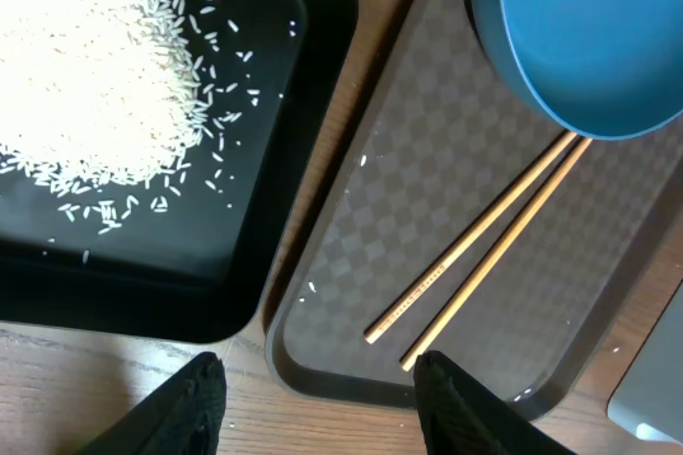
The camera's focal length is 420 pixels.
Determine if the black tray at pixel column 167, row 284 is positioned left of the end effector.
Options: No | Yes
Yes
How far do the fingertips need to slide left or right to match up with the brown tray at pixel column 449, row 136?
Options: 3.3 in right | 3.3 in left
3.3 in right
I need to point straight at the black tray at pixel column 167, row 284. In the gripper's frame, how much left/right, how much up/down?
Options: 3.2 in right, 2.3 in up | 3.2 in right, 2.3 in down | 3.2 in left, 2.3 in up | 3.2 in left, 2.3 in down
3.2 in left, 2.3 in down
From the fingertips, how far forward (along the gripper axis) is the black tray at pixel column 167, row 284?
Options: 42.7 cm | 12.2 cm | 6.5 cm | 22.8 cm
12.2 cm
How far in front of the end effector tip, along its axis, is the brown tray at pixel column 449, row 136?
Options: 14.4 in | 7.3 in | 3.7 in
7.3 in
